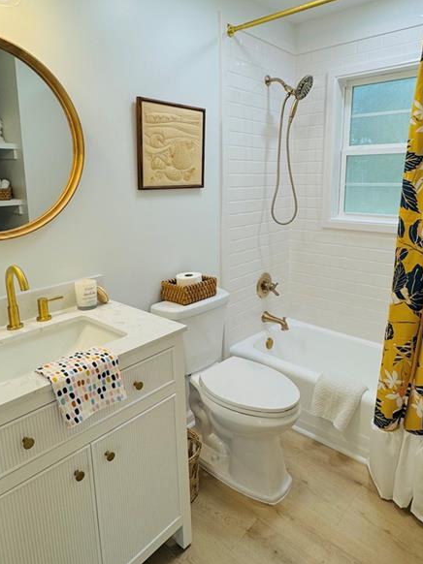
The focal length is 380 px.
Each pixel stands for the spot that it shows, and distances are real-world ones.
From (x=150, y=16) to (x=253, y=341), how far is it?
197 centimetres

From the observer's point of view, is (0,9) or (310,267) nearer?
(0,9)

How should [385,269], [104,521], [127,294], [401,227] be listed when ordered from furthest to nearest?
1. [385,269]
2. [127,294]
3. [401,227]
4. [104,521]

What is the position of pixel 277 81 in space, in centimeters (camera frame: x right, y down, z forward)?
(43, -131, 233)

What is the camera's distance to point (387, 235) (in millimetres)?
2387

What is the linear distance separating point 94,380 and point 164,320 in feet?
1.24

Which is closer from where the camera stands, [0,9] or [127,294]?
[0,9]

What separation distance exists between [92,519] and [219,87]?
6.73 ft

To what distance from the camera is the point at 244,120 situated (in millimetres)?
2255

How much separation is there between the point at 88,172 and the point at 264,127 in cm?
132

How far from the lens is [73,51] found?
56.9 inches

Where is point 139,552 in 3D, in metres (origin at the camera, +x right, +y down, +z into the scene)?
(-0.25, 0.94, 1.42)

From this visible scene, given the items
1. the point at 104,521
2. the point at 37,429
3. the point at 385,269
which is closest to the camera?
the point at 37,429

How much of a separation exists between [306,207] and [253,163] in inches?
23.2

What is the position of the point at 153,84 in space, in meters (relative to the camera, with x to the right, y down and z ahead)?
(-0.28, -0.95, 1.74)

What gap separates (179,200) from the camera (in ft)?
6.55

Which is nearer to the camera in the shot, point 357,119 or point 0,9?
point 0,9

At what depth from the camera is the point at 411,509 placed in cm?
172

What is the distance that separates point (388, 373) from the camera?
1.69m

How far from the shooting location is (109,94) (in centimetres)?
159

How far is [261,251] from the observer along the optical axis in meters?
2.61

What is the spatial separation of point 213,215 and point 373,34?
1502 mm

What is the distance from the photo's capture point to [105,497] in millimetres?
1274
